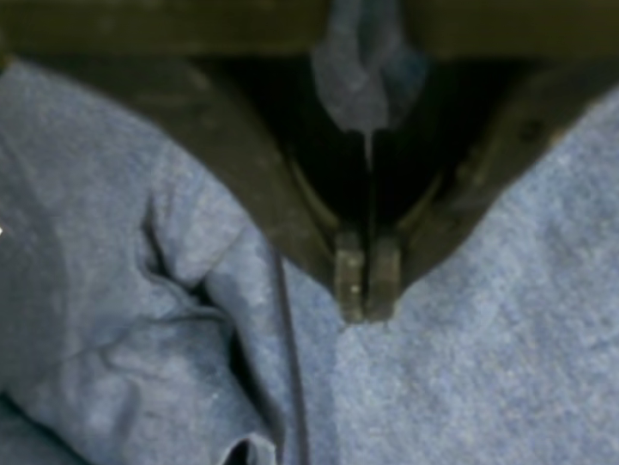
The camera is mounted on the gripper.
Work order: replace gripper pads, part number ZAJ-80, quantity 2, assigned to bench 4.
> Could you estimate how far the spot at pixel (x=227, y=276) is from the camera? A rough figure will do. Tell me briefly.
169 millimetres or so.
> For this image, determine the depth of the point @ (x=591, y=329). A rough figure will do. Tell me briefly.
The camera is 114 millimetres from the point @ (x=591, y=329).
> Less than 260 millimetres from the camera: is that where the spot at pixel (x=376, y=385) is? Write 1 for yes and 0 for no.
1
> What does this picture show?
A dark two-fingered gripper reaches in from the top over crumpled and flat blue fabric that looks like denim.
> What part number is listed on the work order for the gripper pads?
The part number listed is ZAJ-80.
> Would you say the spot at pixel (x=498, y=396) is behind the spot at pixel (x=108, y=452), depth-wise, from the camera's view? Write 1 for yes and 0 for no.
0
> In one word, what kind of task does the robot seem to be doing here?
Folding
